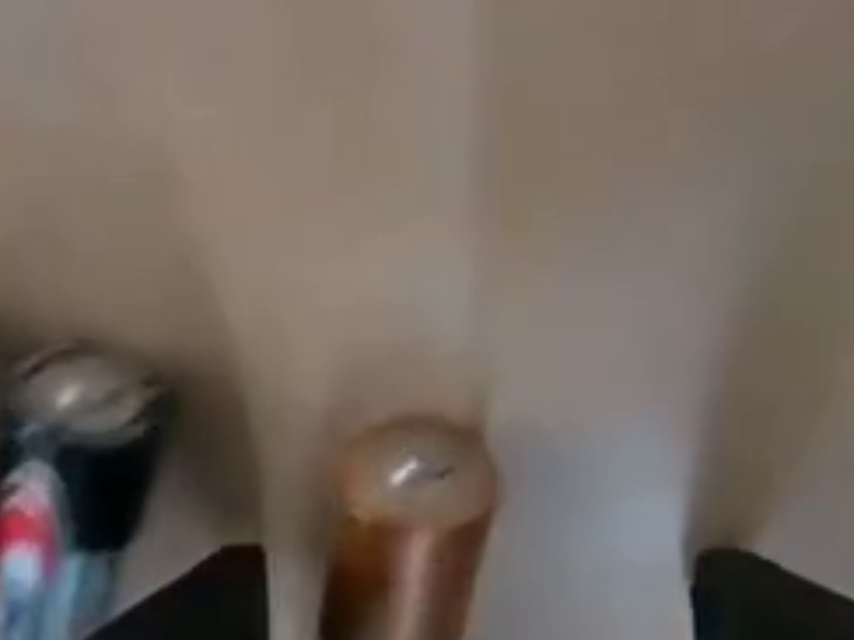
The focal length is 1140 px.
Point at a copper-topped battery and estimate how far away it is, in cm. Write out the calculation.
Position in the image: (414, 463)
Opposite edges: (339, 528), (482, 546)
Size in pixels = sqrt((482 - 339)^2 + (546 - 528)^2) = 144 px
True size: about 1.3 cm
Distance from the camera = focal length * true size / size in pixels = 1140 * 1.3 / 144 = 10.3 cm
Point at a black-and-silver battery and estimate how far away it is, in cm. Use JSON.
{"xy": [82, 396], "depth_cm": 9.6}
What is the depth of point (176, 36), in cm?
8.5
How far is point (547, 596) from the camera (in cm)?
11.5
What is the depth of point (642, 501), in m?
0.106
